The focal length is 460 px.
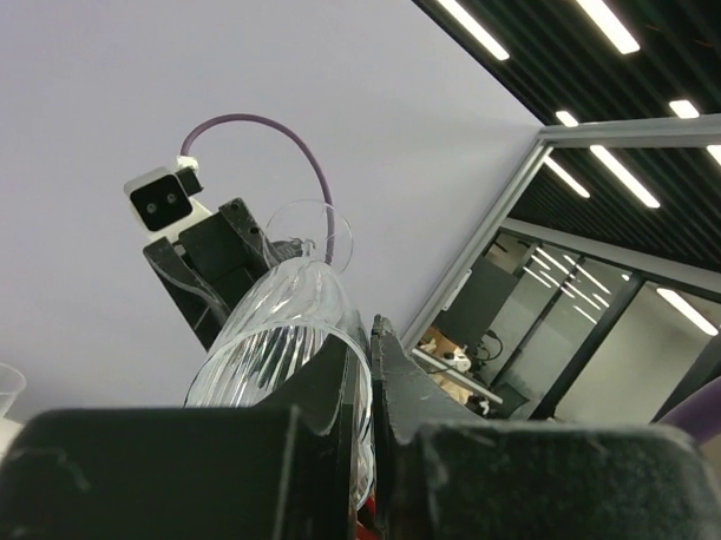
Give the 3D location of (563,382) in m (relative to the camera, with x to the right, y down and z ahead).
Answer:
(1.927, 1.070, 4.352)

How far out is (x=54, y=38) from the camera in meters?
0.669

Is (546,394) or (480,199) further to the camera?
(546,394)

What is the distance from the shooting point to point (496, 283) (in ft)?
3.546

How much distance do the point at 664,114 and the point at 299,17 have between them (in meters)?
2.501

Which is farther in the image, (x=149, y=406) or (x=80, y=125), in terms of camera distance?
(x=149, y=406)

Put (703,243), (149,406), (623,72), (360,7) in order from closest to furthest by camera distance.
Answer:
1. (360,7)
2. (149,406)
3. (623,72)
4. (703,243)

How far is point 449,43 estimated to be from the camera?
813 mm

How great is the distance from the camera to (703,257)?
362.5 cm

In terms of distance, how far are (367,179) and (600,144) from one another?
0.412 m

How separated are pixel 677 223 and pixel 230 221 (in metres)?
3.956

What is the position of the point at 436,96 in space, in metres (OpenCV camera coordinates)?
(0.137, -0.315, 0.833)

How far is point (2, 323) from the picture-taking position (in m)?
0.747

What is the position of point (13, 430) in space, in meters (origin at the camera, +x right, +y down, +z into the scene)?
(-0.537, 0.249, 0.707)

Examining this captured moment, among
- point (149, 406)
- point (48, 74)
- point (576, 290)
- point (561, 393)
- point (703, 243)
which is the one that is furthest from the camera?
point (576, 290)

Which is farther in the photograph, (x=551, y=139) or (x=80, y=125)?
(x=551, y=139)

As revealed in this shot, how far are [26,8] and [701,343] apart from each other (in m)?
4.620

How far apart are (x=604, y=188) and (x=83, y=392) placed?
3896 mm

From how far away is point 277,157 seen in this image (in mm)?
792

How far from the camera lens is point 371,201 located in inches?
33.63

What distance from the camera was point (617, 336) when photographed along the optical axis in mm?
4228

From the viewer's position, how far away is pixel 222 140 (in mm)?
762

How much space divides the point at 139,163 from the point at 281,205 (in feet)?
0.776
